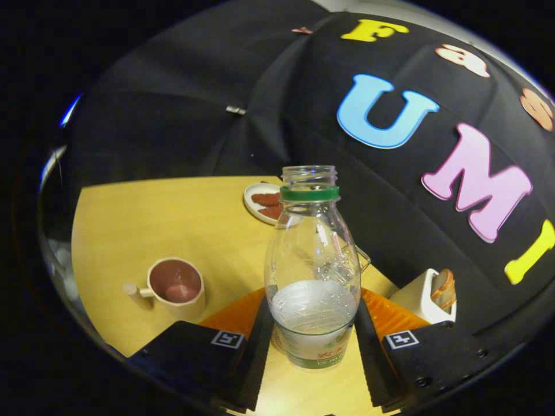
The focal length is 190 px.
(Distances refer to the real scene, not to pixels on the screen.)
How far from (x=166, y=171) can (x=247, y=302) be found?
1.126 metres

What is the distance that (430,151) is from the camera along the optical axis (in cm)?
40.7

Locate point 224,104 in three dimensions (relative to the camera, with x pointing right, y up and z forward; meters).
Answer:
(-0.341, 0.666, 0.905)

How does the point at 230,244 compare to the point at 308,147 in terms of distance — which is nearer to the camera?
the point at 230,244

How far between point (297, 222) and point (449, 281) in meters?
0.383

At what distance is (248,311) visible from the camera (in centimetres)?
10.4

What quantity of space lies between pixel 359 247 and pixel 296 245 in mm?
619

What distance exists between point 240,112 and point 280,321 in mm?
1182

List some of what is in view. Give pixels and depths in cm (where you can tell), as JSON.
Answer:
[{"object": "white toaster", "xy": [428, 296], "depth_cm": 24.7}, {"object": "clear bottle", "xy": [313, 271]}, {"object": "orange ribbed coaster", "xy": [388, 314], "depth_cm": 8.2}, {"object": "pale wooden table", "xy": [174, 219], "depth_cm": 46.1}, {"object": "small plate", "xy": [262, 202], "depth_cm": 64.3}, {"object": "beige cup", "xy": [177, 287], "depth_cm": 26.8}]

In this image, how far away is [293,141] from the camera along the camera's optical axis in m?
0.810

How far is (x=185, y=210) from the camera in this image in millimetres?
514

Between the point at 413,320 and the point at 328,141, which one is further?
the point at 328,141

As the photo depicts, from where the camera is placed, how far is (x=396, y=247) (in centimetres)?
52.4

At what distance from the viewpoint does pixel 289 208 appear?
99mm

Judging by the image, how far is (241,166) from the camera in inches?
44.04

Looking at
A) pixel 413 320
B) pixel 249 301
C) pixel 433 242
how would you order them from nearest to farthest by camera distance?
pixel 413 320
pixel 249 301
pixel 433 242

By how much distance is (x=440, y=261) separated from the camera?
415mm

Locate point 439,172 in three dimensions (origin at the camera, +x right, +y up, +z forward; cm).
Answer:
(46.5, 13.1, 39.7)
